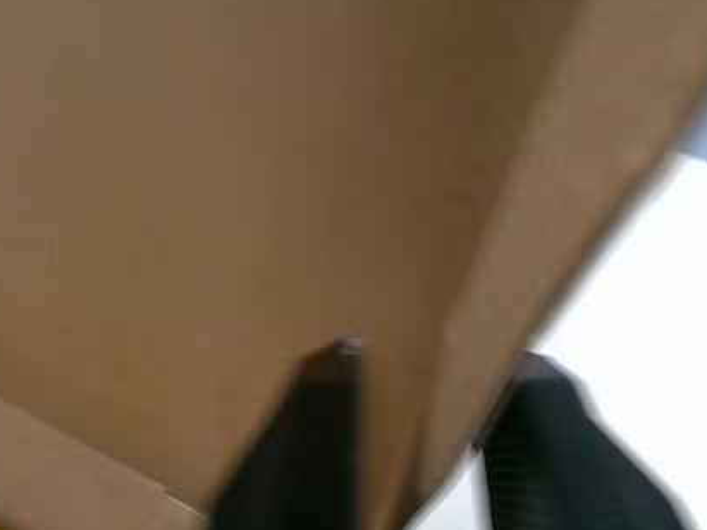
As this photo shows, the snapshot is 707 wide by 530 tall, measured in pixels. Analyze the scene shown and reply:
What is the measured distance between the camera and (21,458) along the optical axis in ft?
0.734

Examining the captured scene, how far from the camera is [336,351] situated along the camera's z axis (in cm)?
8.3

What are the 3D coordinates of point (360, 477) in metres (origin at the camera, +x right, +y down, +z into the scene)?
(0.001, 0.022, 0.068)

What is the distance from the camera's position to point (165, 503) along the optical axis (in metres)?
0.210

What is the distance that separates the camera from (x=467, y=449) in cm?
7.8

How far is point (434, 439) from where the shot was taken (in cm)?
7.7

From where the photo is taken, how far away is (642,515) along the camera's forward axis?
0.065 metres

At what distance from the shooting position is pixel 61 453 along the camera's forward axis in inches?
8.65

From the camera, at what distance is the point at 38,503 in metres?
0.221

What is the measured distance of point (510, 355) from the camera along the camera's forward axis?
7.1 centimetres
